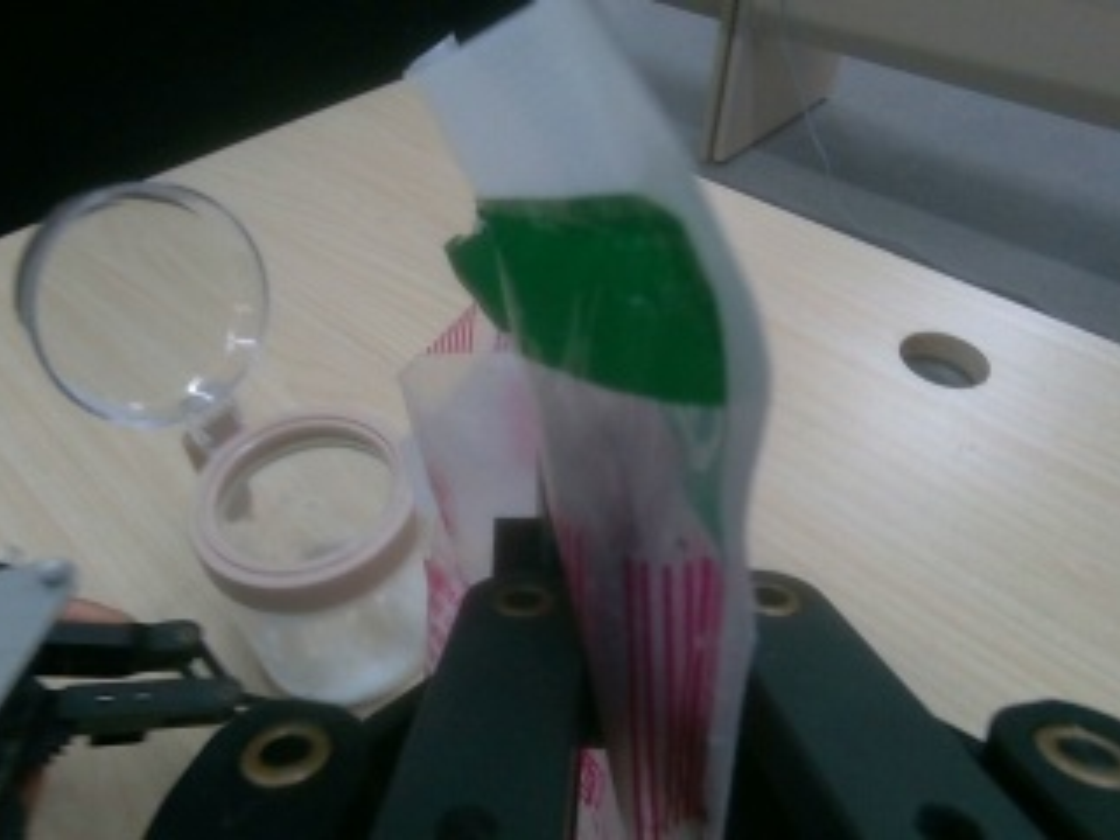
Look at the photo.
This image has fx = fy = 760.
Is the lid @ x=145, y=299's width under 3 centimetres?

no

